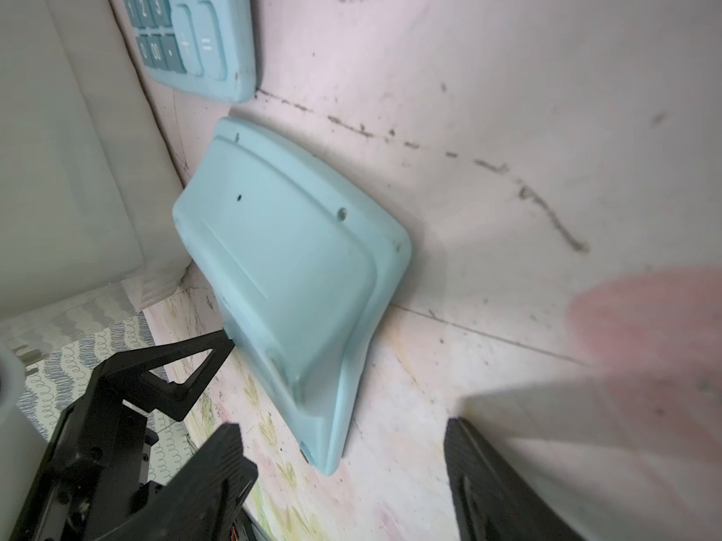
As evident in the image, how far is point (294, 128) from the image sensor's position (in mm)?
114

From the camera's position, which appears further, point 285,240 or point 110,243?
point 110,243

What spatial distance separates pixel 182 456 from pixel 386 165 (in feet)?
2.885

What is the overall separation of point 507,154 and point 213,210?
111 millimetres

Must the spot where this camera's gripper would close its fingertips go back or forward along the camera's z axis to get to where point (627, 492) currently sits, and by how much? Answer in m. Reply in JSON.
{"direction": "back", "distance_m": 0.022}

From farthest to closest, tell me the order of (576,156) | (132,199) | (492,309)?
(132,199) > (492,309) > (576,156)

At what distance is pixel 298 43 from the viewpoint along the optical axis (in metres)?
0.099

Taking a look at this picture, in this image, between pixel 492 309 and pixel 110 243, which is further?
pixel 110 243

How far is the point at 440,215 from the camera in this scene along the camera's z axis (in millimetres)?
84

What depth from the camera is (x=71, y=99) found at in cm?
17.5

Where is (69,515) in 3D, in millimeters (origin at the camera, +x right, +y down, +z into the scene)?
(-144, 112, 141)

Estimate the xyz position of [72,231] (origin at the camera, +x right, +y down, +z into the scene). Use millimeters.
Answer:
(-162, -21, 158)

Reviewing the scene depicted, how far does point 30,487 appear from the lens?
5.56 inches

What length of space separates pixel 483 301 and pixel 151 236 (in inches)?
7.90

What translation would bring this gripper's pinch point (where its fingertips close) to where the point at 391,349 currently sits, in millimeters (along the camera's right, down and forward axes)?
(17, -22, 18)

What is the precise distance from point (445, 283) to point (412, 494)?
94mm

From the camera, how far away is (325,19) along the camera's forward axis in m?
0.089

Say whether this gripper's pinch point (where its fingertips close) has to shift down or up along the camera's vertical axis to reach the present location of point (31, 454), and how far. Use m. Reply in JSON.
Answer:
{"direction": "down", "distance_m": 0.040}

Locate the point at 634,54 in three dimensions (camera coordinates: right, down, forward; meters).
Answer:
(0.044, -0.033, 0.052)

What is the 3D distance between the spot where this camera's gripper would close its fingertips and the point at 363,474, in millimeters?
76

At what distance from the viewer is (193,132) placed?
18.1cm

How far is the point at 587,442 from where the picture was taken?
7.6 centimetres

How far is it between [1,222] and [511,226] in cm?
22.5

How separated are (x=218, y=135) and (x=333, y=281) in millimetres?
97

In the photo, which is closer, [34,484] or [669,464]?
[669,464]

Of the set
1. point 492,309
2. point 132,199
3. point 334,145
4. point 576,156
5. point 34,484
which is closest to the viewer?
point 576,156

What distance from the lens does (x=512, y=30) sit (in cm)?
6.2
